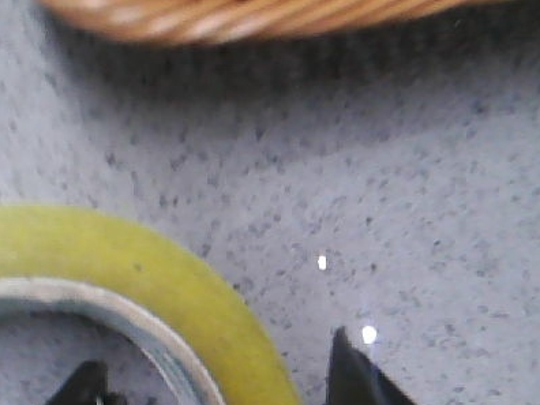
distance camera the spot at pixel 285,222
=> 19.5 centimeters
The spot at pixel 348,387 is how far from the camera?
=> 9.9 centimeters
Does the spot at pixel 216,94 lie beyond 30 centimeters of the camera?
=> no
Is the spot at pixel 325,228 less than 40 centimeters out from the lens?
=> yes
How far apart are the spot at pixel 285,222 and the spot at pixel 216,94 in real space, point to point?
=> 4.2 centimeters
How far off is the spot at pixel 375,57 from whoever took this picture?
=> 21.4 centimeters
